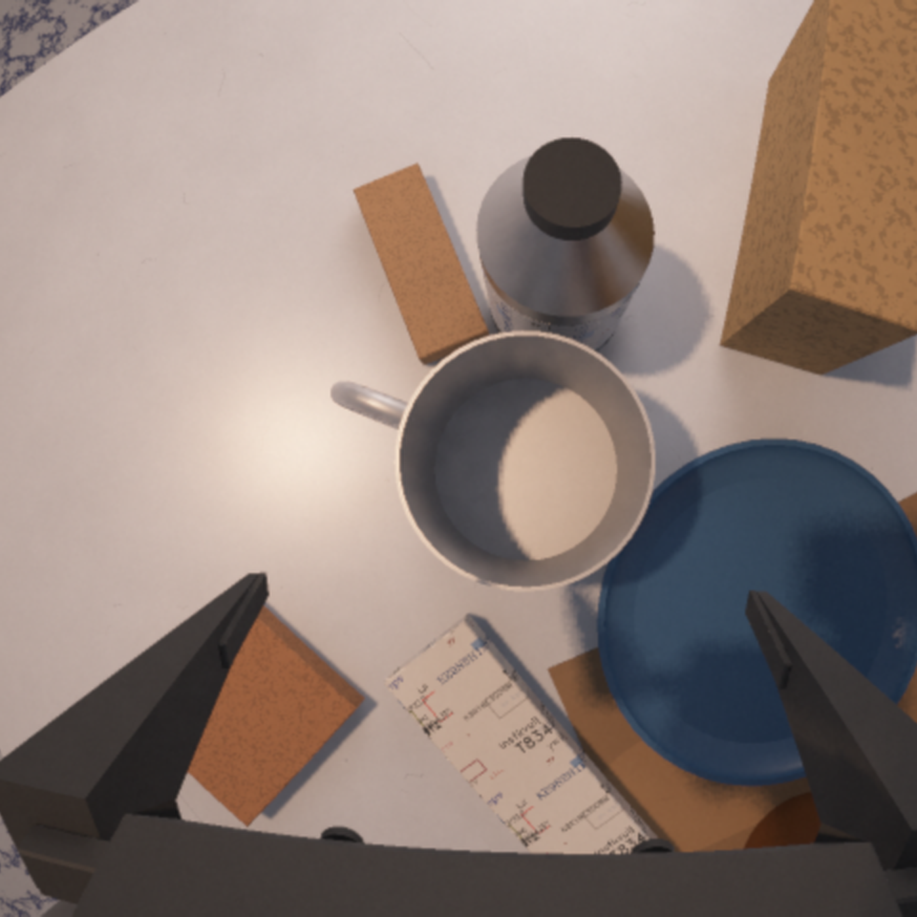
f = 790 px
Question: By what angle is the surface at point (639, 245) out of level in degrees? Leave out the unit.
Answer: 57

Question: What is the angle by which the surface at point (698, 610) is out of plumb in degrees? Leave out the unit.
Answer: 90

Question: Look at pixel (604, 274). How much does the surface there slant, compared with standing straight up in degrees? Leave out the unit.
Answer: 33

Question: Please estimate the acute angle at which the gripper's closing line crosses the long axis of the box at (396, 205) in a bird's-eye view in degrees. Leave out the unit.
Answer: 66

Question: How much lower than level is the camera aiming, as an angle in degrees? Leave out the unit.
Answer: 84

